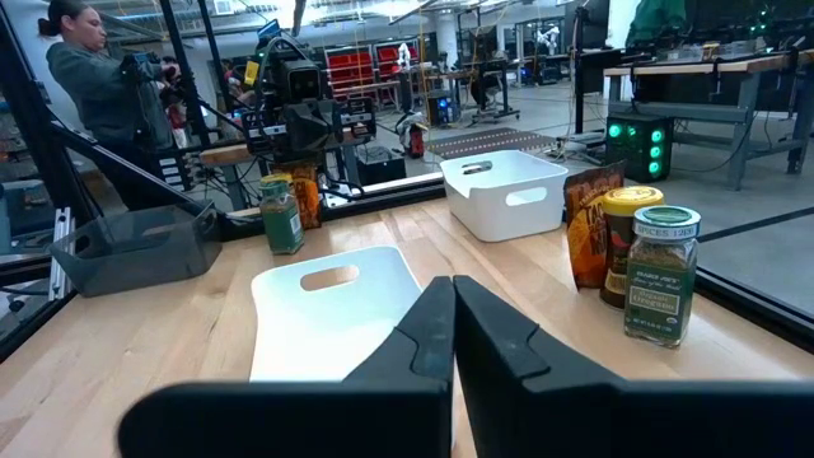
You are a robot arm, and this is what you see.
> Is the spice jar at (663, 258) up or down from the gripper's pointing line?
down
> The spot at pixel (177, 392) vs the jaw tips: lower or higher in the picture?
lower
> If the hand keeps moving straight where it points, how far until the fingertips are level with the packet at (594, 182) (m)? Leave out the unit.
0.298
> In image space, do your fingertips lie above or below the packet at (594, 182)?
below
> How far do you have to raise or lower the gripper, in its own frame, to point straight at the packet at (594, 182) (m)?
down 0.046
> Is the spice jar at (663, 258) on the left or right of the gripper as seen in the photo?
right
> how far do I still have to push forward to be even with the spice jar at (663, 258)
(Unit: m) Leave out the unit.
0.189
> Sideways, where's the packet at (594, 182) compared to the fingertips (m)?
right 0.174
